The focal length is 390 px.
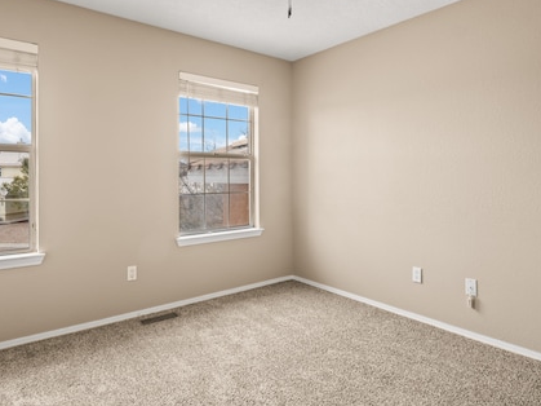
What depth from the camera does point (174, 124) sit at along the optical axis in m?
3.53

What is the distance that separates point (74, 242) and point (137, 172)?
75 cm

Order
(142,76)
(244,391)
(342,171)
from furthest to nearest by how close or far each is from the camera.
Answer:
(342,171), (142,76), (244,391)

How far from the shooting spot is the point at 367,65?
3608 mm

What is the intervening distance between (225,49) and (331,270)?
2.54 metres

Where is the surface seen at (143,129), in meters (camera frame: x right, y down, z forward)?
(-1.11, -0.65, 3.33)

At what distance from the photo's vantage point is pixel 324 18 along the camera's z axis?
319cm

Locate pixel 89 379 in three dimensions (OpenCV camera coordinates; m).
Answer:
(-1.09, 1.05, 2.37)

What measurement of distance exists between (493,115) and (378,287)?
5.80 feet

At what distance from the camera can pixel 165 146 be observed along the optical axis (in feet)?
11.4

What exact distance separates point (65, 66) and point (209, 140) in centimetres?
145

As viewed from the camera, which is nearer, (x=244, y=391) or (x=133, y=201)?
(x=244, y=391)

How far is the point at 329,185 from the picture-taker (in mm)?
4069

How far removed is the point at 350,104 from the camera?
3.79 m

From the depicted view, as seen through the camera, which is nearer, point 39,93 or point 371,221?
point 39,93

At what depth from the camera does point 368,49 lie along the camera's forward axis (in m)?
3.58

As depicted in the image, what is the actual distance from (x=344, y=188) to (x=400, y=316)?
4.24 feet

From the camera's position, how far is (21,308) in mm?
2810

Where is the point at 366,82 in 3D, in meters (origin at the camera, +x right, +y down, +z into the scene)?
(0.91, -1.16, 3.64)

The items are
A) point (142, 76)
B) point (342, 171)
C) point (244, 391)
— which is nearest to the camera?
point (244, 391)

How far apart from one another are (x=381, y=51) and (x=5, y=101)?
310 centimetres

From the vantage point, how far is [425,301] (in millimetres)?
3289

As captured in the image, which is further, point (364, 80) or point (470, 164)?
point (364, 80)
